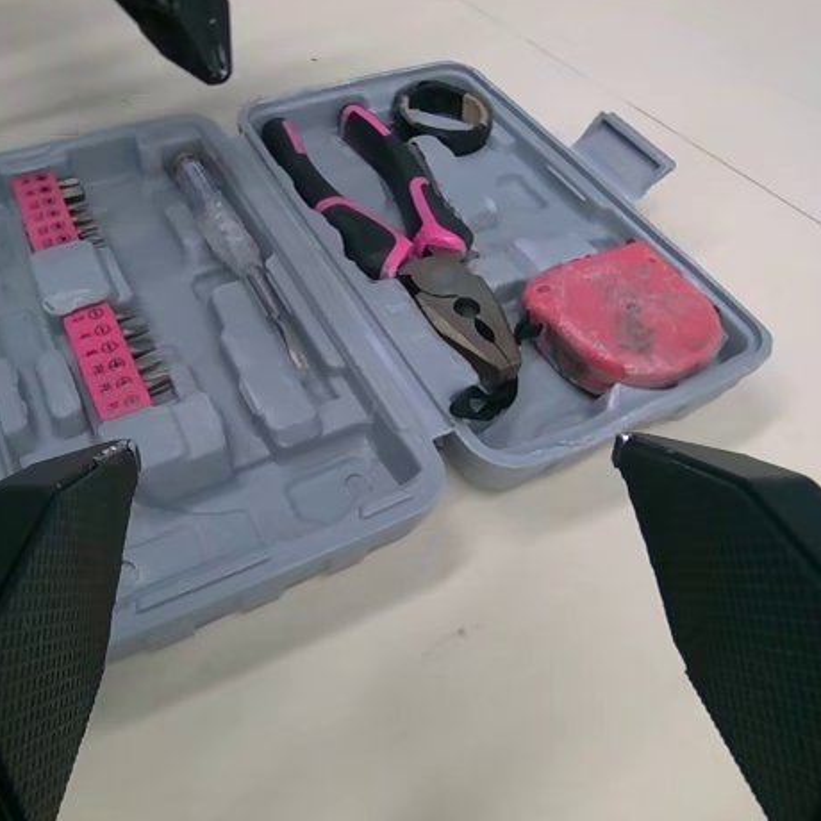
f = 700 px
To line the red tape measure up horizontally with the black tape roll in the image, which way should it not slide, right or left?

right

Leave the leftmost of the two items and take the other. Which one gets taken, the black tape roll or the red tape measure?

the red tape measure

